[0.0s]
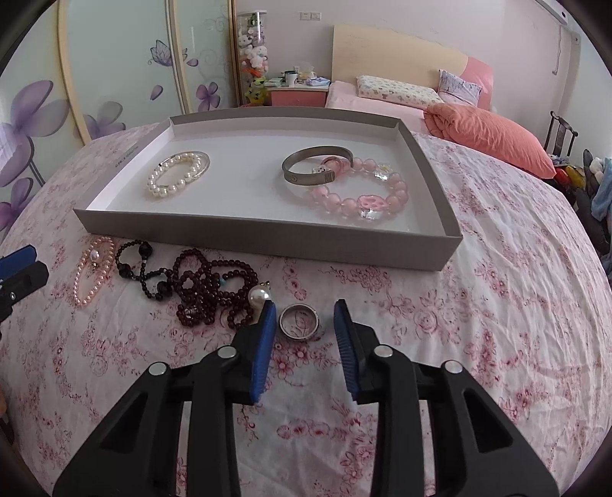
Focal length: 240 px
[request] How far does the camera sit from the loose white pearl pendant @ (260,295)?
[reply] 12.7 cm
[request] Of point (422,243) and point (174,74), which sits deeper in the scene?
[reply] point (174,74)
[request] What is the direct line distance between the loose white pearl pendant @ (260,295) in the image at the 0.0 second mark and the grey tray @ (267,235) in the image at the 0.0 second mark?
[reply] 3.4 cm
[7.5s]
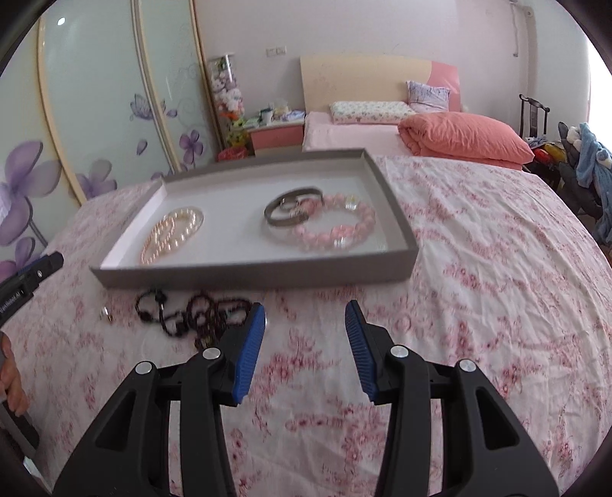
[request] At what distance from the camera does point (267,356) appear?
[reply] 14.3 cm
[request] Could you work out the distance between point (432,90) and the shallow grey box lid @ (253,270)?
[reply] 220.3 cm
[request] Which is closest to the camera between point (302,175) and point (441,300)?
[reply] point (441,300)
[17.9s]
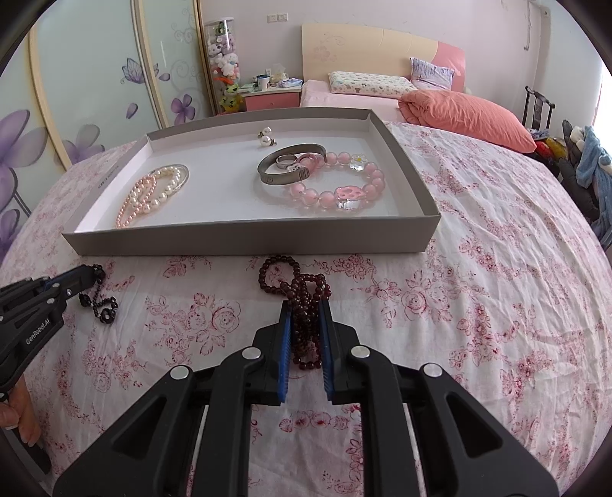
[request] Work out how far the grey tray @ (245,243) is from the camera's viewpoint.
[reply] 14.1 cm
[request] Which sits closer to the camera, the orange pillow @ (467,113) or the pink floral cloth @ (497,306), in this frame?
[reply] the pink floral cloth
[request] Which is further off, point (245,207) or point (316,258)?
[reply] point (245,207)
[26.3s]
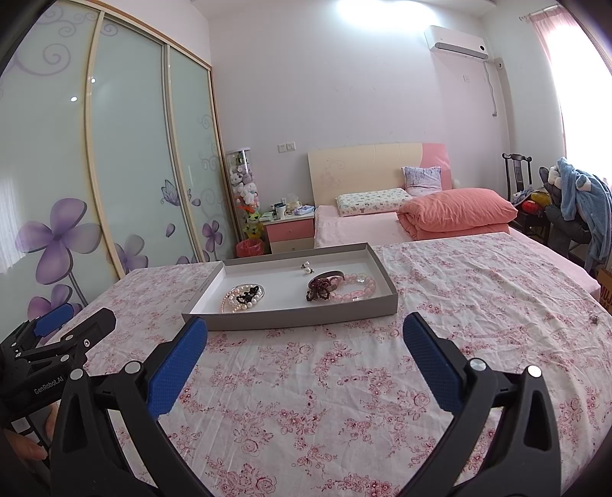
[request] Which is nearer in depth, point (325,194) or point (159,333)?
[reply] point (159,333)
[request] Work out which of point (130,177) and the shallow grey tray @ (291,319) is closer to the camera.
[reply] the shallow grey tray @ (291,319)
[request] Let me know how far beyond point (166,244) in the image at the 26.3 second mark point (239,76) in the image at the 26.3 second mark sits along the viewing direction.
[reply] 57.5 cm
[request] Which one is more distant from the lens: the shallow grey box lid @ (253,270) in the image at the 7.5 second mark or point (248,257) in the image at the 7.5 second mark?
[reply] point (248,257) in the image at the 7.5 second mark
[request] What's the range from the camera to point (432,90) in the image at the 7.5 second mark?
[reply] 147.1 cm
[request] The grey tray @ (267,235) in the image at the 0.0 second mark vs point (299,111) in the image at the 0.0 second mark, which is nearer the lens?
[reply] the grey tray @ (267,235) in the image at the 0.0 second mark
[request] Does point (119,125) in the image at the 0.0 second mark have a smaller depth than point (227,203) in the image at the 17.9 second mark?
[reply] nope
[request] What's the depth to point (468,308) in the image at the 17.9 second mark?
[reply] 12.1 cm
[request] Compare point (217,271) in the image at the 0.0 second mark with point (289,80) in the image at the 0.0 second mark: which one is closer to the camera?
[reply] point (217,271) in the image at the 0.0 second mark
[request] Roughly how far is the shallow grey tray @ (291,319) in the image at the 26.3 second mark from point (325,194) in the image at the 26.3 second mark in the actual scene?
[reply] 204.9 cm
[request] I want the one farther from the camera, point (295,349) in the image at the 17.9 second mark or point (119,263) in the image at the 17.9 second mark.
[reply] point (119,263) in the image at the 17.9 second mark
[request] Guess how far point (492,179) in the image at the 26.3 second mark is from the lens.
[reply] 209.1 cm
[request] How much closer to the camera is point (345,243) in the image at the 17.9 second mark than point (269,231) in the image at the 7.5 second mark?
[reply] 9.4 cm
